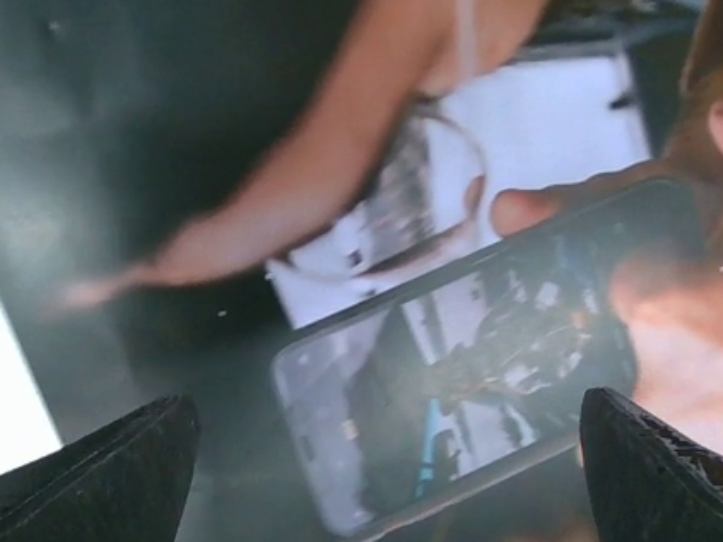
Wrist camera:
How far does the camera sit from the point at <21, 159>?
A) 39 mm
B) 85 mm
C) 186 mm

C

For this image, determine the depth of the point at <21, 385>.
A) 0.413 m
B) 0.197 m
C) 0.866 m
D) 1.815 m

B

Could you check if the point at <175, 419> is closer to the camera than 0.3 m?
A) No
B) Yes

B

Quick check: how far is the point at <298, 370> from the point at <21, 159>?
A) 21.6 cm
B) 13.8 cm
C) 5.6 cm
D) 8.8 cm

D

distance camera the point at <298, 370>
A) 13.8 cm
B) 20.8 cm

B

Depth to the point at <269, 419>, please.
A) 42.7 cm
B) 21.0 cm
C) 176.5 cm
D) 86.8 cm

B

